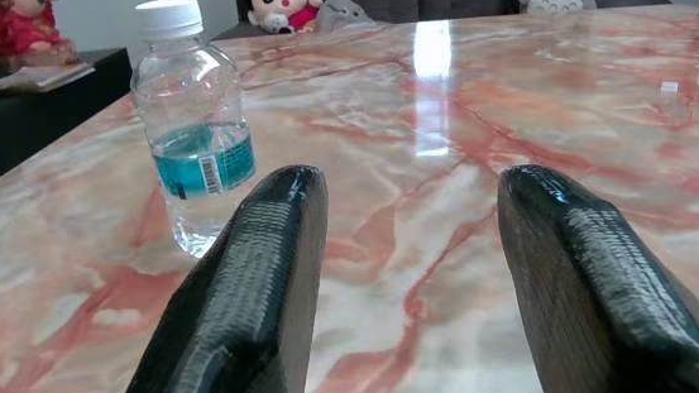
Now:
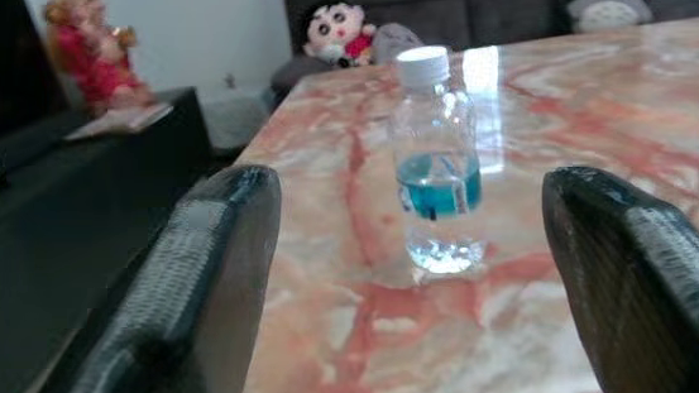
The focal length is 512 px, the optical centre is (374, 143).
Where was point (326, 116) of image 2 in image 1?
hidden
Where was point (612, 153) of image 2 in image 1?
[458, 137]
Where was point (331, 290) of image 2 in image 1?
[78, 272]
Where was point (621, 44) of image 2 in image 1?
[529, 28]
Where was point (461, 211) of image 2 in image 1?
[214, 190]
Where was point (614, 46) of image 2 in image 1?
[523, 29]
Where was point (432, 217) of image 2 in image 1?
[182, 195]
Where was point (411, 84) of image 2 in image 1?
[150, 36]
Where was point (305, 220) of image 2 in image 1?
[104, 192]
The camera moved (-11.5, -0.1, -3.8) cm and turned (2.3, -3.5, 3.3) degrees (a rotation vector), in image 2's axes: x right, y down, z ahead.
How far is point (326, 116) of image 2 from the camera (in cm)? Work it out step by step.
Same point in image 1: hidden, so can't triangulate
Estimated depth ~ 69.7 cm
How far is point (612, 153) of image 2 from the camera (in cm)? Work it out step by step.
Same point in image 1: (458, 137)
Lens distortion: small
Corrected for the turn = (458, 137) rotated by (-2.3, 3.5, -3.3) degrees = (491, 152)
Shift in x = 491 - 612 = -121 px
Pixels from centre = 491 - 374 = 117 px
Depth = (focal length * move right - pixels from centre * move ahead) / shift = (512 * (-11.5) - 117 * (-3.8)) / (-121) = (-5888 - (-444.6)) / (-121) = -5443.4 / (-121) = 45.0 cm
